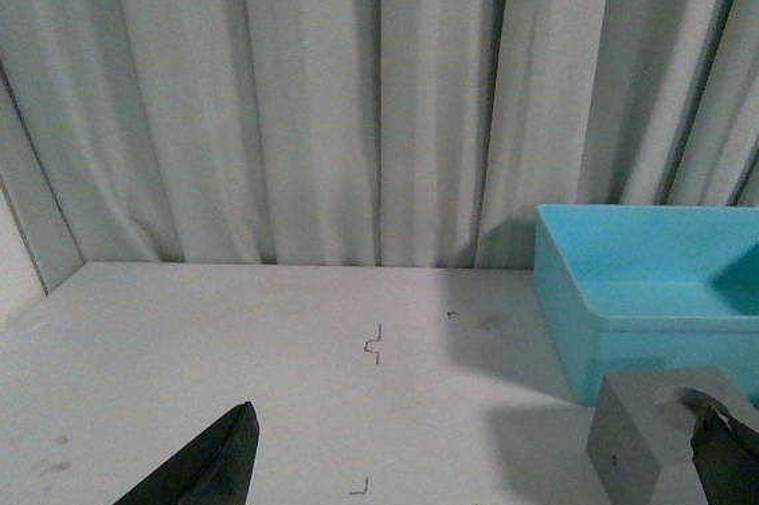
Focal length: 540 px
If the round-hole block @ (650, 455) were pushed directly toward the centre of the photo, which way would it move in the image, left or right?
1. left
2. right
1. left
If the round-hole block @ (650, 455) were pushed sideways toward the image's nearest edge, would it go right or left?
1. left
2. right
2. right
